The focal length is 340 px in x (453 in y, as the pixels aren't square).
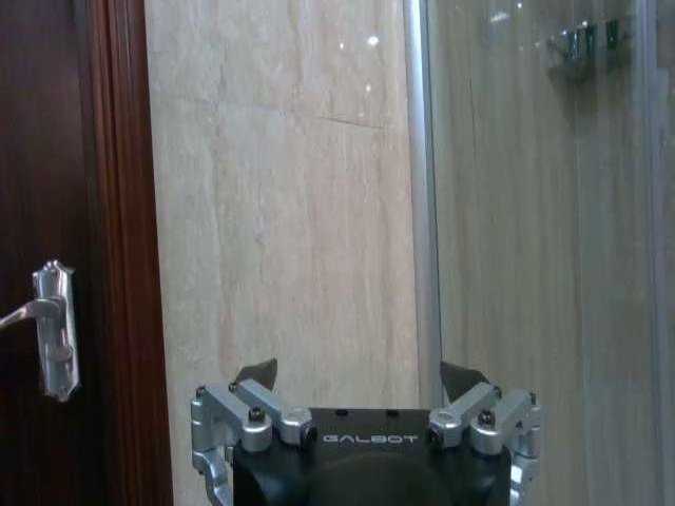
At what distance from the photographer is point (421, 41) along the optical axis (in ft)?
2.417

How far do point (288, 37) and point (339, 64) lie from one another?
0.105m

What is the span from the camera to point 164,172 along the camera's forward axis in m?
0.476

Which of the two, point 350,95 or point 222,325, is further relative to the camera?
point 350,95

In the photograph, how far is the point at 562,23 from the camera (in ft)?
1.741

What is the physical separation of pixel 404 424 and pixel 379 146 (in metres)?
0.599

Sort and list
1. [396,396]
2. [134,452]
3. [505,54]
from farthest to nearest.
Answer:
[396,396] > [505,54] > [134,452]

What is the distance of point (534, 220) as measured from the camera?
0.567 m

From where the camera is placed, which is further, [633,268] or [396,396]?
[396,396]

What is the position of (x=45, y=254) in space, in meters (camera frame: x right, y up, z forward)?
(-0.415, 0.005, 0.476)

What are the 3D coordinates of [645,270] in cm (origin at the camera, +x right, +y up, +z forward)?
(40.1, -1.1, 45.1)

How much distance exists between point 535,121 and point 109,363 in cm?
69.1

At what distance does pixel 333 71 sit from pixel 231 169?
24.7cm

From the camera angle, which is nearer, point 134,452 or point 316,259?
point 134,452

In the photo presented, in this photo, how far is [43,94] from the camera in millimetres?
477

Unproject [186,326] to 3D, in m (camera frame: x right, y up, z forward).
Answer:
(-0.224, -0.072, 0.488)

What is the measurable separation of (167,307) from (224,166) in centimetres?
17.5

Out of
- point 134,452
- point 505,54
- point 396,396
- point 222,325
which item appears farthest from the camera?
point 396,396

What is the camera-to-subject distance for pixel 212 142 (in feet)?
1.681

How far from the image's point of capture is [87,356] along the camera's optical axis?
1.623 ft

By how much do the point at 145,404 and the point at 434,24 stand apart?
2.437 ft

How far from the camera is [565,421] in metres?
0.533

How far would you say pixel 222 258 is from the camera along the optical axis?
51.6cm
